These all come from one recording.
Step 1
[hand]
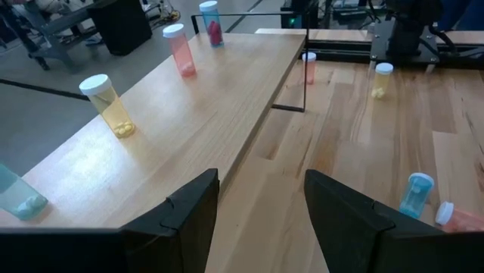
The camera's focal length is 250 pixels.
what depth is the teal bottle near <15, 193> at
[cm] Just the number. 18.8
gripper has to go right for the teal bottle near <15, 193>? No.
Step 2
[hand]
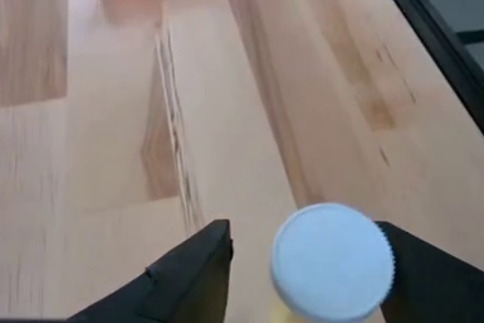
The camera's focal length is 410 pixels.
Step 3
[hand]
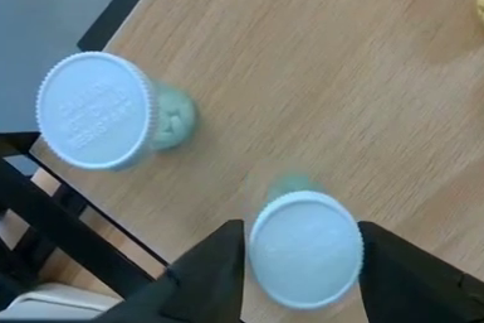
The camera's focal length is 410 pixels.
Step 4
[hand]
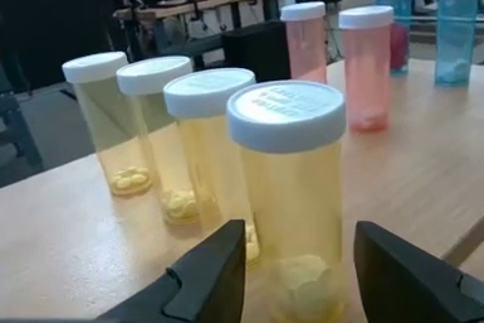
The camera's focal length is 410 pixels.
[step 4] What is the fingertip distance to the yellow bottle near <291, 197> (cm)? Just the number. 2.5
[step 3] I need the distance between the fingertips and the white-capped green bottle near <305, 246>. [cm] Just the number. 1.9
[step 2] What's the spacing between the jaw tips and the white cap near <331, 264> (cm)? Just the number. 2.7
